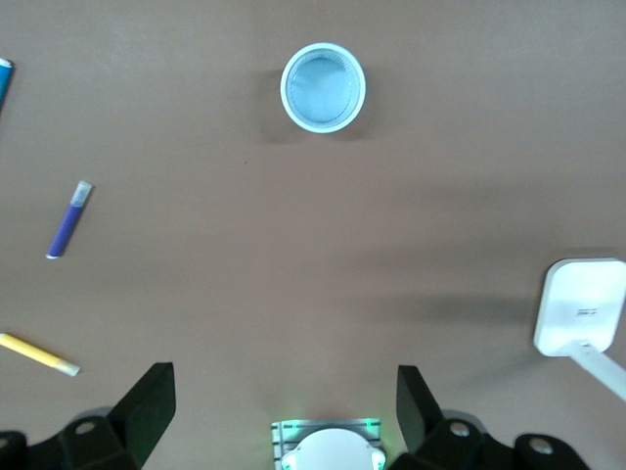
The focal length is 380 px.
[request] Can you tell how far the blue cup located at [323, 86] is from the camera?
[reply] ~19.1in
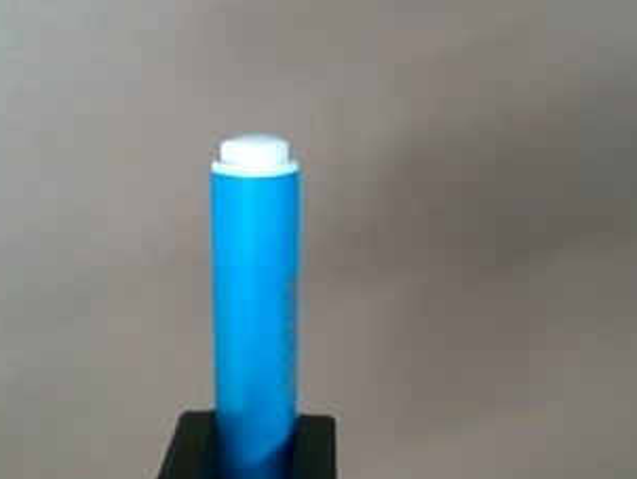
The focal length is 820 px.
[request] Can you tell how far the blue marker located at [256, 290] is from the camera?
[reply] ~5.6in
